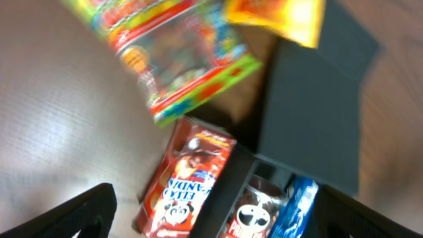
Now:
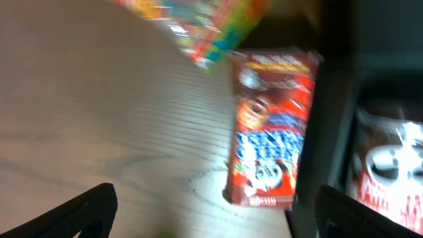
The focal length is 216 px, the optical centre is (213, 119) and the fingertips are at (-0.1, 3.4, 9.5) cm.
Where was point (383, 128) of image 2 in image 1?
[252, 194]
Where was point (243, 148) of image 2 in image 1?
[170, 190]
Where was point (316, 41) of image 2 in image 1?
[231, 129]
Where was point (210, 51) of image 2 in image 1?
[165, 109]
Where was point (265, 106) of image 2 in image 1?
[196, 164]
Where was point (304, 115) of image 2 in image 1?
[216, 175]
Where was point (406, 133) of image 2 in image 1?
[261, 199]
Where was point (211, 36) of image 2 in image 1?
[172, 99]
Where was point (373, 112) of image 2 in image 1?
[248, 181]
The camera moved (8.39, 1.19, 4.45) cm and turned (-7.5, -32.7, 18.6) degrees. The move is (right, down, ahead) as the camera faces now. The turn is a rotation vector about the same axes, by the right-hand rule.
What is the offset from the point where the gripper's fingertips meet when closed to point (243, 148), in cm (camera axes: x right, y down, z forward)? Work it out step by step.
In image 1: (170, 190)
Lens distortion: small
With the camera's turn undone = (170, 190) rotated by (7.5, 32.7, -18.6) degrees = (317, 153)
Disparity in x = 317 - 243 = 74 px
Pixels from centre = 317 - 213 = 104 px
Depth = (focal length * move right - pixels from centre * move ahead) / disparity = (216 * 8.39 - 104 * 4.45) / 74 = (1812.24 - 462.8) / 74 = 1349.44 / 74 = 18.2 cm
Right of the camera = (x - centre x) * depth / focal length = (243 - 213) * 18.2 / 216 = 2.5 cm
Down from the camera = (y - centre y) * depth / focal length = (148 - 119) * 18.2 / 216 = 2.4 cm
From the fingertips = (right, down, depth) - fingertips = (2.5, 2.4, 18.2) - (-0.1, 3.4, 9.5) = (2.6, -1.0, 8.7) cm
If I closed now, would that point be between the fingertips? no
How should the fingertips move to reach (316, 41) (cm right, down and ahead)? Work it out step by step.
In image 1: (231, 129)
Lens distortion: small
With the camera's turn undone = (231, 129) rotated by (7.5, 32.7, -18.6) degrees = (374, 67)
Disparity in x = 374 - 316 = 58 px
Pixels from centre = 374 - 213 = 161 px
Depth = (focal length * move right - pixels from centre * move ahead) / disparity = (216 * 8.39 - 161 * 4.45) / 58 = (1812.24 - 716.45) / 58 = 1095.79 / 58 = 18.9 cm
Right of the camera = (x - centre x) * depth / focal length = (316 - 213) * 18.9 / 216 = 9.0 cm
Down from the camera = (y - centre y) * depth / focal length = (41 - 119) * 18.9 / 216 = -6.8 cm
From the fingertips = (right, down, depth) - fingertips = (9.0, -6.8, 18.9) - (-0.1, 3.4, 9.5) = (9.1, -10.2, 9.4) cm
If I closed now, would that point be between the fingertips? no
